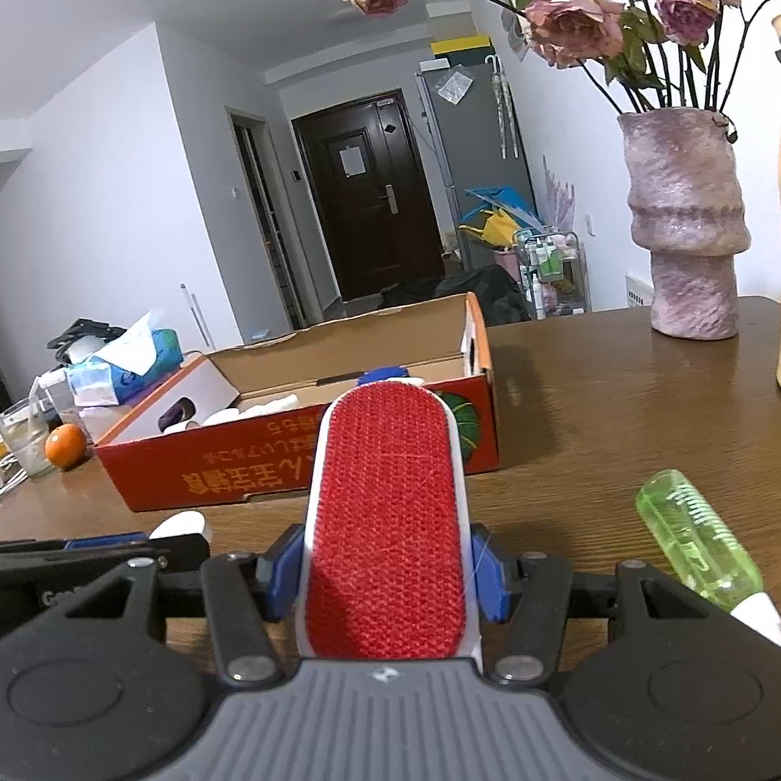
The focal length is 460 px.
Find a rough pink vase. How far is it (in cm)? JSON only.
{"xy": [684, 230], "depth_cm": 33.3}
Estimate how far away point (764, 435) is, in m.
0.239
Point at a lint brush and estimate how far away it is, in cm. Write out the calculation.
Pixel: (387, 524)
Endpoints: (306, 517), (469, 522)
Apparent size = sqrt((469 - 306)^2 + (522 - 517)^2) = 163 px
Physical size: about 4.7 cm
Depth = focal length * physical size / apparent size = 460 * 4.7 / 163 = 13.3 cm
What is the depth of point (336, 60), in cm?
338.0
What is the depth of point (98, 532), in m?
0.349
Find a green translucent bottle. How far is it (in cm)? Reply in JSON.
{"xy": [693, 539], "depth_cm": 16.6}
